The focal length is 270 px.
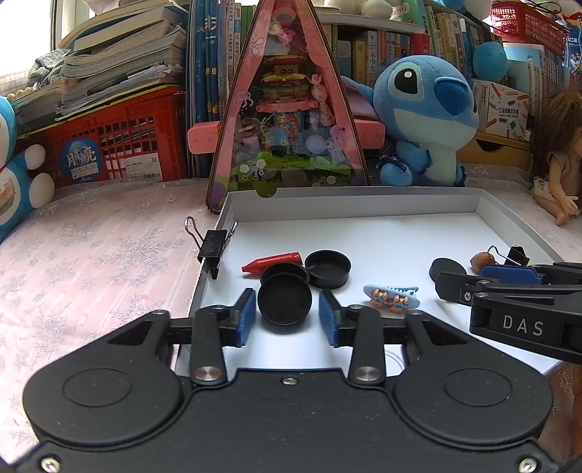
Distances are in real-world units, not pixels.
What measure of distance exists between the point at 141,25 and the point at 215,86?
0.469 feet

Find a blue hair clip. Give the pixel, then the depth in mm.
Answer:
(392, 294), 162 mm

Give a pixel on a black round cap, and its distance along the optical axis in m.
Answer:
[284, 298], 0.164 m

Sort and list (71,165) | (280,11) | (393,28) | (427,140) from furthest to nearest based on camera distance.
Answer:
1. (71,165)
2. (393,28)
3. (427,140)
4. (280,11)

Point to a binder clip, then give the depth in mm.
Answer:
[213,243], 181 mm

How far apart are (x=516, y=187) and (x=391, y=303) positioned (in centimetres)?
41.2

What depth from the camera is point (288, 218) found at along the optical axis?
27.0 cm

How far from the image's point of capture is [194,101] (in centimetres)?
33.0

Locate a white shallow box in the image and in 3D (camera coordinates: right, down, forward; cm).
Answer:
(364, 233), at (7.1, 0.4, 25.0)

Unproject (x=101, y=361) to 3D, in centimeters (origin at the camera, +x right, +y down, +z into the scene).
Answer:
(-5.1, 3.6, 5.4)

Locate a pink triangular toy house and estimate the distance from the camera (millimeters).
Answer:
(287, 109), 261 millimeters

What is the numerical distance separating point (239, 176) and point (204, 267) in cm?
13.8

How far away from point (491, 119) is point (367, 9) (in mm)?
279

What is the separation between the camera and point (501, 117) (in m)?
0.34

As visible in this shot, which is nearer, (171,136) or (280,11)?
(280,11)

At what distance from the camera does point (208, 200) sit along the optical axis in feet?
0.94

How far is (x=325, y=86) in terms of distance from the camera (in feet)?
0.80

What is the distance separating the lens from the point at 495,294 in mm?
101

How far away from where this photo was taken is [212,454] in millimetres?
35

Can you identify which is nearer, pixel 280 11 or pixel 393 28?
pixel 280 11

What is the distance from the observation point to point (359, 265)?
8.32 inches

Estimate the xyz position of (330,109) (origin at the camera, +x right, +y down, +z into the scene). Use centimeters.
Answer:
(4.2, -12.1, 25.5)
